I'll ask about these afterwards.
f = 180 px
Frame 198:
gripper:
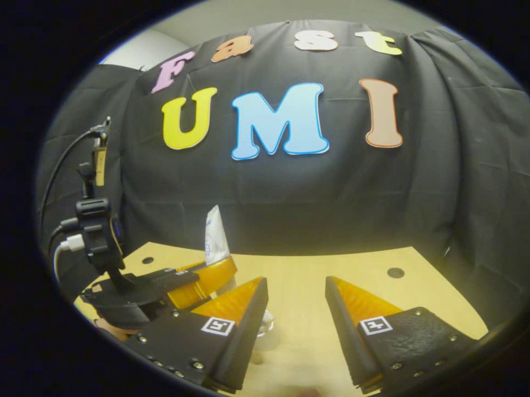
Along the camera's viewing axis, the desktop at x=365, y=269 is 39.2 centimetres out.
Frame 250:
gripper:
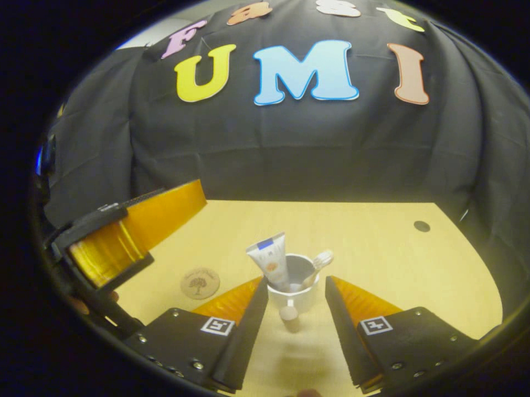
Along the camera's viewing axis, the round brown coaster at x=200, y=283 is 31.1 centimetres out.
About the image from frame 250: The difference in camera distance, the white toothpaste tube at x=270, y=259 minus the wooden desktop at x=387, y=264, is -8.7 centimetres.
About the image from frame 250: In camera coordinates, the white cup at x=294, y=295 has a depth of 18.3 centimetres.
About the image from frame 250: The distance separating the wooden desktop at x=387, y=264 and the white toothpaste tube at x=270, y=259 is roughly 26.4 centimetres.
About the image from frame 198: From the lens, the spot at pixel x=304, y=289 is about 37.5 centimetres away.
